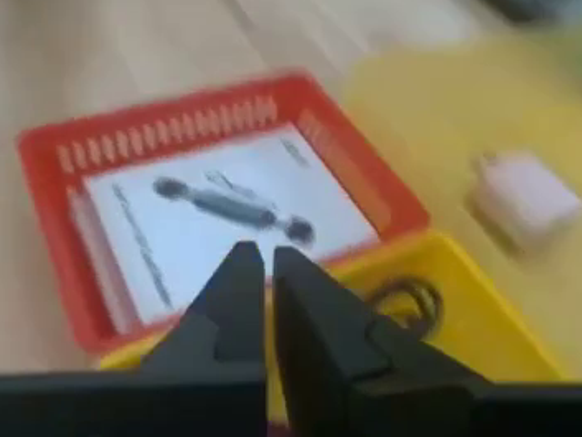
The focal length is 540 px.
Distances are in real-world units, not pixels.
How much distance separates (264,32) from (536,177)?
0.729 feet

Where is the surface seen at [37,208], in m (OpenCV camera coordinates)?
(-0.101, -0.004, 0.204)

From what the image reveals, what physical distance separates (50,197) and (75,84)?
0.145 metres

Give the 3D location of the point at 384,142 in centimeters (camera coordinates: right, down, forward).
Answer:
(4.7, -3.9, 28.1)

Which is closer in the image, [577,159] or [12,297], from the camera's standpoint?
[12,297]

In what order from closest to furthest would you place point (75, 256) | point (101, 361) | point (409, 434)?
1. point (409, 434)
2. point (101, 361)
3. point (75, 256)

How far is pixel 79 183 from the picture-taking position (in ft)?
0.839

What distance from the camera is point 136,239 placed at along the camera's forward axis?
23.1 centimetres

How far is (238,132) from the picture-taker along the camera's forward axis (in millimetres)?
287

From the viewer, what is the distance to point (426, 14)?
0.477m

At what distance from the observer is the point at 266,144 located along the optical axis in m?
0.285

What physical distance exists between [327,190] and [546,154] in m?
0.191

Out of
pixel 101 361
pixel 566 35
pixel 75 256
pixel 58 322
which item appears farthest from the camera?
pixel 566 35

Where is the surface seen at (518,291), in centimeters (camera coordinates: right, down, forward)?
(12.0, 3.8, 30.3)

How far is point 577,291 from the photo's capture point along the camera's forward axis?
0.311 m

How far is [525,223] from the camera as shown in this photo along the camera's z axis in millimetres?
304

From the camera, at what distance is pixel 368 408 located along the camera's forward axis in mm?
63

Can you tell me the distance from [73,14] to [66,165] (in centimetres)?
19.6

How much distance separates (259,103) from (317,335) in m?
0.226

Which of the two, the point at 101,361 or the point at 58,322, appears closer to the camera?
the point at 101,361

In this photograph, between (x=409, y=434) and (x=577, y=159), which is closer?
(x=409, y=434)

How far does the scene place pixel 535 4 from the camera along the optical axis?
1.588 feet
